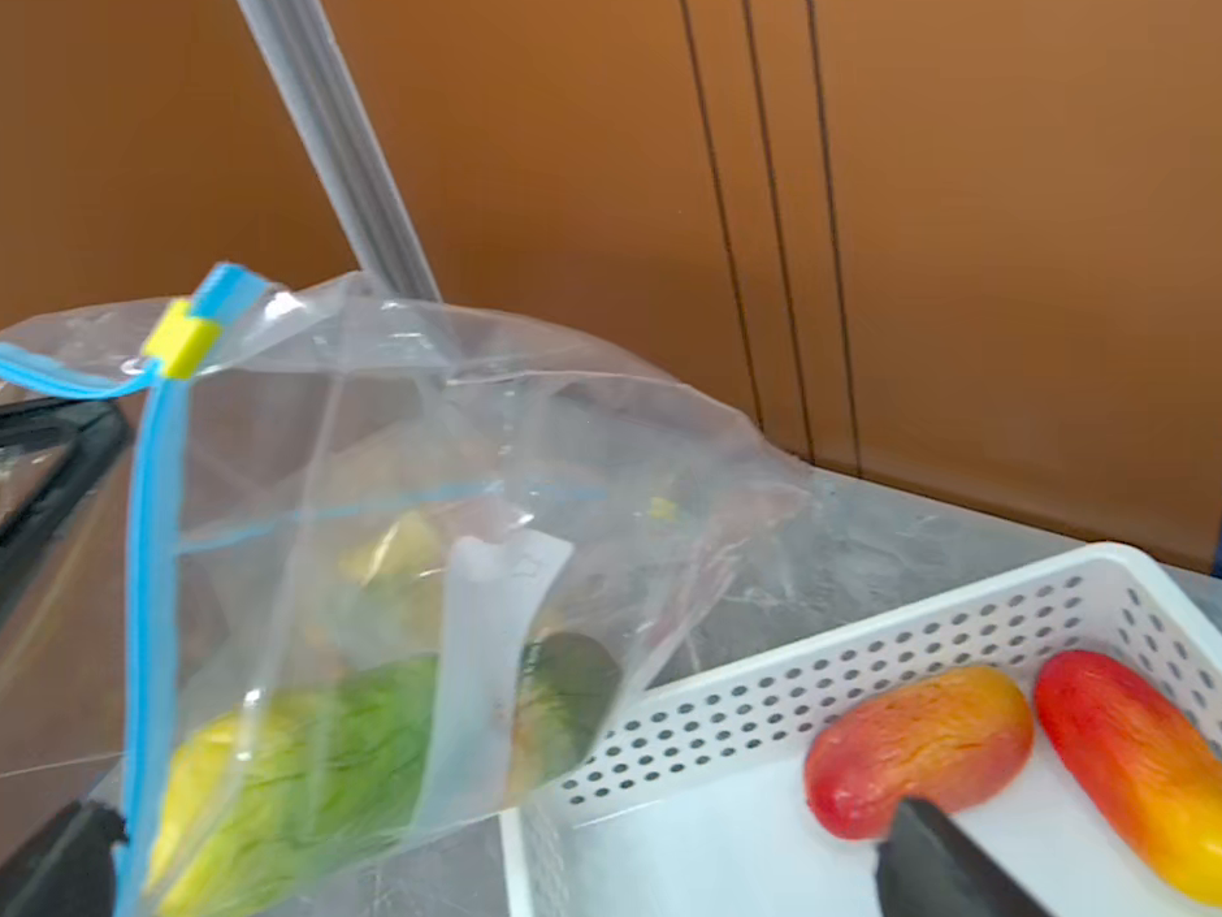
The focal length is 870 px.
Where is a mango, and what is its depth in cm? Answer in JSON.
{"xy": [1135, 752], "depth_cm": 40.2}
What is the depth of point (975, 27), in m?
0.426
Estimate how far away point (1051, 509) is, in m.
0.571
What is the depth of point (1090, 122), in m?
0.420
